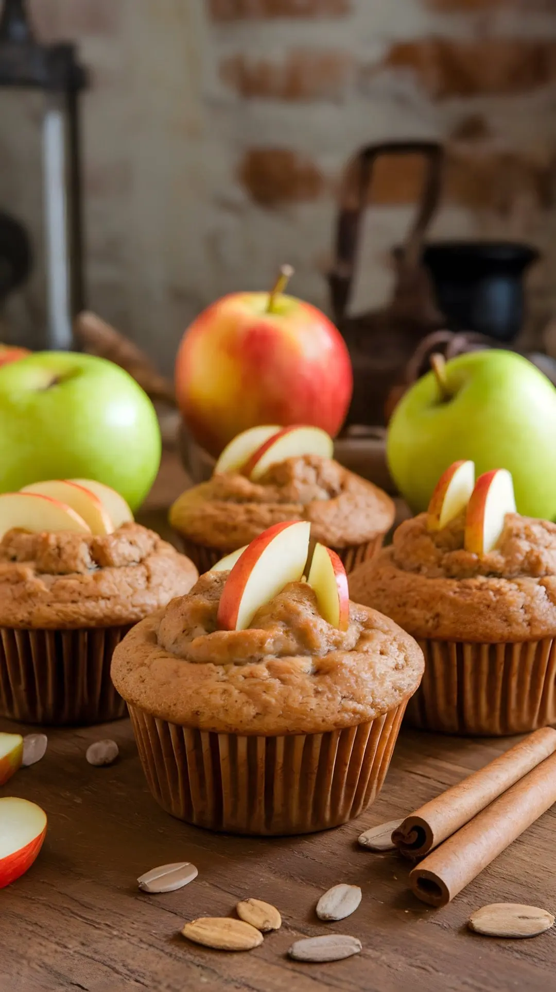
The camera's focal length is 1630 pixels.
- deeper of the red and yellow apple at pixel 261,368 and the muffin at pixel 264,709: red and yellow apple
